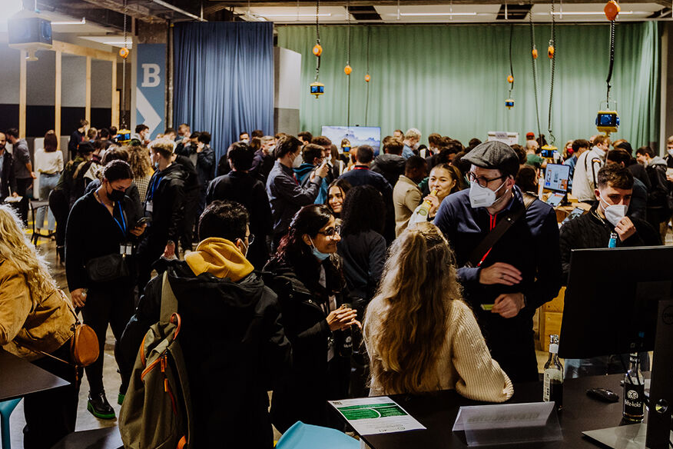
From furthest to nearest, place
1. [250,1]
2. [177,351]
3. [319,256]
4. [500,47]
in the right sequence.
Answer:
1. [500,47]
2. [250,1]
3. [319,256]
4. [177,351]

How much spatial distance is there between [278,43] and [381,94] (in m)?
2.47

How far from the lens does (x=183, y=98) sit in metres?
12.5

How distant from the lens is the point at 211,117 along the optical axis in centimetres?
1257

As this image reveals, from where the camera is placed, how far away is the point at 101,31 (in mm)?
14819

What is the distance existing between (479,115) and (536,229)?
45.6ft

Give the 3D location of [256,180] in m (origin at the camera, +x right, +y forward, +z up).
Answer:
(-0.59, 6.18, 0.32)

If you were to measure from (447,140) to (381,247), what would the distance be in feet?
16.4

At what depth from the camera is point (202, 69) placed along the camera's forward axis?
12.5 meters

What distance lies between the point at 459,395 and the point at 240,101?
10603mm

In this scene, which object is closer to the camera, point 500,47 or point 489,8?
point 489,8

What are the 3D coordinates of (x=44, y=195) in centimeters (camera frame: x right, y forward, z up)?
(-355, 1012, 35)

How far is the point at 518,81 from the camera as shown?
54.8ft

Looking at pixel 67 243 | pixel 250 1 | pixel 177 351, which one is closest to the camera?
pixel 177 351

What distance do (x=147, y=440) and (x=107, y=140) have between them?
7.77 m

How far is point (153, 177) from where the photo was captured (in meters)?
6.06

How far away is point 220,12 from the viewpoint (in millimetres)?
13227

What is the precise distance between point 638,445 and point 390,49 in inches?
598

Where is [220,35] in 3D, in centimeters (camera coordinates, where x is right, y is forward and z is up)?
(-173, 1246, 279)

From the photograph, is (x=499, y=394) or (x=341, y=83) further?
(x=341, y=83)

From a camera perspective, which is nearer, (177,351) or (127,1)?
(177,351)

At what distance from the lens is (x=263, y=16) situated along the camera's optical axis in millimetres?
15107

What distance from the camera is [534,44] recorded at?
1574cm
